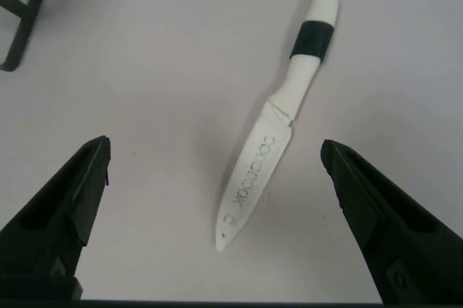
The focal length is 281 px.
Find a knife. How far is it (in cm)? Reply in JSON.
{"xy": [266, 159], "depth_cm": 22.6}
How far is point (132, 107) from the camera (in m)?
0.248
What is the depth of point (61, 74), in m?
0.259
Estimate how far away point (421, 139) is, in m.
0.218
